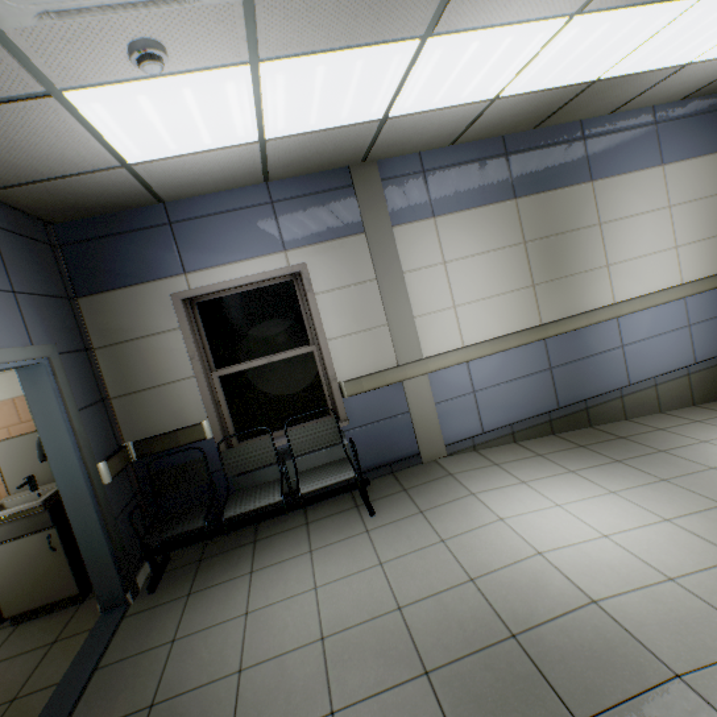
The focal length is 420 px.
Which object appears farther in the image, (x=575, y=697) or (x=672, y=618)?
(x=672, y=618)

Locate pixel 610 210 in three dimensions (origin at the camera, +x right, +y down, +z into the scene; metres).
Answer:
(3.00, -1.77, 4.93)

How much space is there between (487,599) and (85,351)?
12.6 feet

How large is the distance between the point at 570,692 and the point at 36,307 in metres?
4.17

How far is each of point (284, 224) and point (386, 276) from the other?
1183 millimetres

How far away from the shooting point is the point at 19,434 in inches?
158

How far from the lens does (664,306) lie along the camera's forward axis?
5.18m

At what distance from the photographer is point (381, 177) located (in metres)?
4.42

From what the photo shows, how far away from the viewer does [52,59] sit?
1.88 m

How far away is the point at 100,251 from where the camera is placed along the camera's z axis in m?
4.00

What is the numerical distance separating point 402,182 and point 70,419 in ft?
12.4

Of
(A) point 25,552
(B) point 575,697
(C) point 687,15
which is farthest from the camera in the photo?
(A) point 25,552

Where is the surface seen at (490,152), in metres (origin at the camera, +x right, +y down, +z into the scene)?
(1.47, -2.29, 4.61)

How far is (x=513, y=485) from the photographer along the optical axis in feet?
12.6

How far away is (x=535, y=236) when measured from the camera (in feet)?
15.7

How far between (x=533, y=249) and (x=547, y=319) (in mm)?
828

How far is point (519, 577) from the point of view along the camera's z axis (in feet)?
8.71

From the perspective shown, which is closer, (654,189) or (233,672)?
(233,672)

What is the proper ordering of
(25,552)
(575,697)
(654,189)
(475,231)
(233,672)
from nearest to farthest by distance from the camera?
(575,697)
(233,672)
(25,552)
(475,231)
(654,189)

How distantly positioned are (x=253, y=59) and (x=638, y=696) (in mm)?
3541

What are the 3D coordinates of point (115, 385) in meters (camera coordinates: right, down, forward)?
(-2.35, 0.26, 4.12)

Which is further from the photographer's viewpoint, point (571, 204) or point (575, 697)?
point (571, 204)

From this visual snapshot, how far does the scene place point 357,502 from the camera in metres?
4.21
